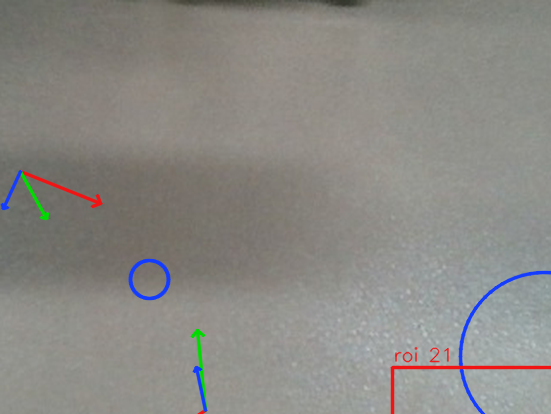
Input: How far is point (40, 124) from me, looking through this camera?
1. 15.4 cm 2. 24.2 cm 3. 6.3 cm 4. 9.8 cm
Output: 1
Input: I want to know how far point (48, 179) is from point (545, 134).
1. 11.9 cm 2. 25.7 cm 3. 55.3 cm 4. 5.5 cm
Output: 1
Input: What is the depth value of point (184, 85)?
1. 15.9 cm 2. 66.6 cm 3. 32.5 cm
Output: 1
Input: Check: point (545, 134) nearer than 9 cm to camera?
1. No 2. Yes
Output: 1
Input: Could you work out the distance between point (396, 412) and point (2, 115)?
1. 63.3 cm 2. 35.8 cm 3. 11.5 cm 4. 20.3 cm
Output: 3
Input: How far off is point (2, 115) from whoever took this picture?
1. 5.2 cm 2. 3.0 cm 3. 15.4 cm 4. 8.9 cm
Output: 3
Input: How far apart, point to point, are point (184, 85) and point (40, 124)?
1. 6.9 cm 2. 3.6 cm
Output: 2
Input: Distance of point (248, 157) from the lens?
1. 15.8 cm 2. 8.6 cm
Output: 1
